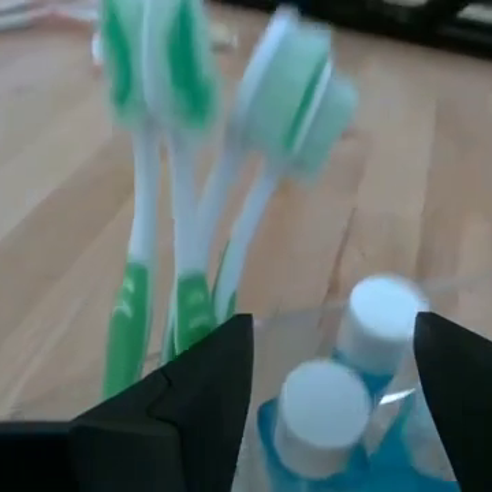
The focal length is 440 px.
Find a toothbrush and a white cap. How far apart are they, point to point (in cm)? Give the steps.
Toothbrush: at (115, 41), depth ≈ 9.6 cm
White cap: at (324, 405), depth ≈ 11.2 cm
Offset across the image ≈ 9.7 cm
Depth offset = 11.2 - 9.6 = 1.6 cm
Total distance = sqrt(offset across the image^2 + depth offset^2) = sqrt(9.7^2 + 1.6^2) = 9.8 cm
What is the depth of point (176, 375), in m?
0.072
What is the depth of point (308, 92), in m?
0.108
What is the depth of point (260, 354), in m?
0.222
